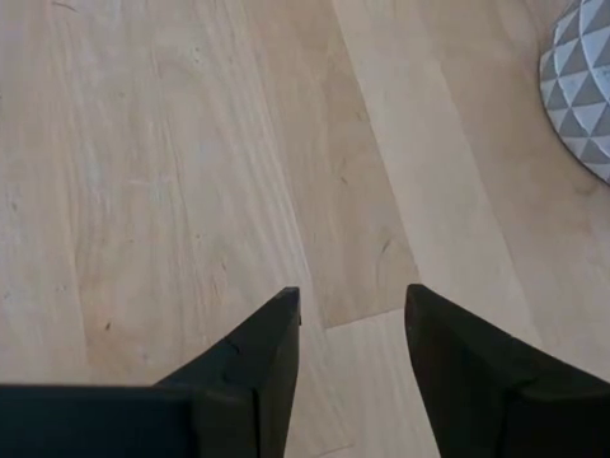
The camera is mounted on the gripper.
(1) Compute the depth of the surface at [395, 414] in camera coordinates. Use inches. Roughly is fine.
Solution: 7 inches
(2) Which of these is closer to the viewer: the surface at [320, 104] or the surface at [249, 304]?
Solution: The surface at [249, 304]
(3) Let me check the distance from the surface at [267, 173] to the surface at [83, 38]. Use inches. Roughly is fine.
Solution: 4 inches
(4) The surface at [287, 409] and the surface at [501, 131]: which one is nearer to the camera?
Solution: The surface at [287, 409]
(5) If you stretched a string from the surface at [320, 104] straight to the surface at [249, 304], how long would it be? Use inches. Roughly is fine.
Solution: 4 inches
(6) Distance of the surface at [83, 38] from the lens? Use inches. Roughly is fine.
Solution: 8 inches
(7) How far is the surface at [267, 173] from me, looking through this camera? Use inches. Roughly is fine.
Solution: 7 inches
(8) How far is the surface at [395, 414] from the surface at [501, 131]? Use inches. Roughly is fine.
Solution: 6 inches
